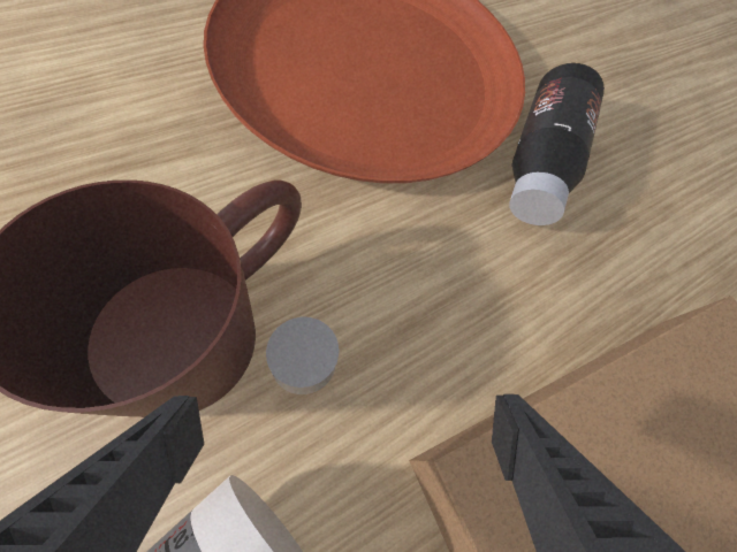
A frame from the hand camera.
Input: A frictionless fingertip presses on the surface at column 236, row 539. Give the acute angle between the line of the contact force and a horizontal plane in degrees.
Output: 72
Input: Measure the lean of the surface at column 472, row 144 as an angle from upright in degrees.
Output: 67
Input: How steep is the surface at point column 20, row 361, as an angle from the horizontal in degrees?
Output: 87
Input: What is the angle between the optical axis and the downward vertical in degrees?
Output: 24
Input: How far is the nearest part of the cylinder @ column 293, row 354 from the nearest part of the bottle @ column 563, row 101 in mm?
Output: 127
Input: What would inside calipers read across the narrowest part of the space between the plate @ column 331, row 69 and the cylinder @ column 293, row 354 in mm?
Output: 83
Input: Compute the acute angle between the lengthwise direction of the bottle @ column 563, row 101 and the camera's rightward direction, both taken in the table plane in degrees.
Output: 67
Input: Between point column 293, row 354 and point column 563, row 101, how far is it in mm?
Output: 210
